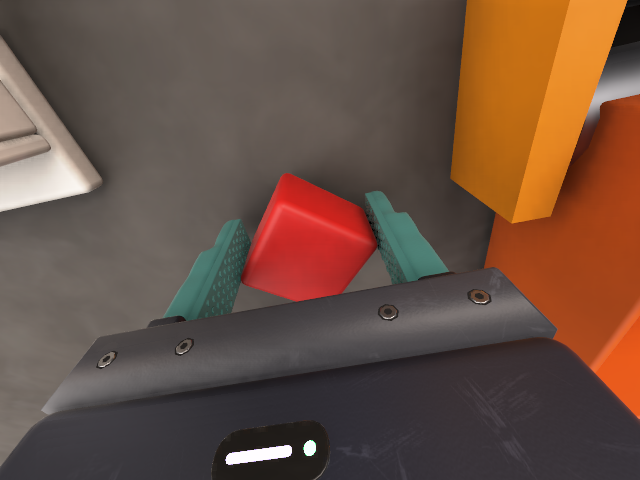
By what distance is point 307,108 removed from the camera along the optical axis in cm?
12.9

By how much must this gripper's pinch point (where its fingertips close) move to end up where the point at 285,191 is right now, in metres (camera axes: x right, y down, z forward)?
(-0.007, -0.010, -0.040)

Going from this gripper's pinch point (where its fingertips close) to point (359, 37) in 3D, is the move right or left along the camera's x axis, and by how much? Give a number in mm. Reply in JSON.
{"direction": "right", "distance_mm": 27}

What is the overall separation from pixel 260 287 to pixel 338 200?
6.1 cm

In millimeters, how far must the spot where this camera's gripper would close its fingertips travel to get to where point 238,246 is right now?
42

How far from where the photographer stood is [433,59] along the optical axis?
12.0 cm

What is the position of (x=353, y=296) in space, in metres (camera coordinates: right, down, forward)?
(0.009, 0.015, 0.065)

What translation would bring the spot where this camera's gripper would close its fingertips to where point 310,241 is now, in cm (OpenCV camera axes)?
(0.4, 1.3, -4.0)

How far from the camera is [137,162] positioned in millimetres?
140

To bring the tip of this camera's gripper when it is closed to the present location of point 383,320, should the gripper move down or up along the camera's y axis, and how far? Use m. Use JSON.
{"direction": "down", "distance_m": 0.030}

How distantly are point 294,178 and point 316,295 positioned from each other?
0.202 ft

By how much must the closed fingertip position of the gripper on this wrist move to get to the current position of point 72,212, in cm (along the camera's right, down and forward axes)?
(-14.3, -0.5, 0.3)

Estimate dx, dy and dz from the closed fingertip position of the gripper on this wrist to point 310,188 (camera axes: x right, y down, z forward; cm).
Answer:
(0.4, -1.5, -2.3)

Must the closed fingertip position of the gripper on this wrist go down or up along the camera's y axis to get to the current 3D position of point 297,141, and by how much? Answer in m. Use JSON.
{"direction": "up", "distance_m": 0.042}

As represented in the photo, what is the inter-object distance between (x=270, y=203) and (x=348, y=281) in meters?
0.056

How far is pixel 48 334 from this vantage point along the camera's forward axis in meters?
0.215

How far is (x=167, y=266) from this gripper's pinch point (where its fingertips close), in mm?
109

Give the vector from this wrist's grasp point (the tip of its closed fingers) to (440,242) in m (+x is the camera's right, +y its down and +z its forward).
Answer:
(0.095, 0.014, 0.028)

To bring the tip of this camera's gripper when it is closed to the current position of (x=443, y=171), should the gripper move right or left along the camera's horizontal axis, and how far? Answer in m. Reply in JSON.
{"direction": "right", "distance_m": 0.083}

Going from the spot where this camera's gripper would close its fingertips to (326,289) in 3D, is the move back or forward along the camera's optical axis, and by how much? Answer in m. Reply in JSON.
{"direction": "back", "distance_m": 0.023}
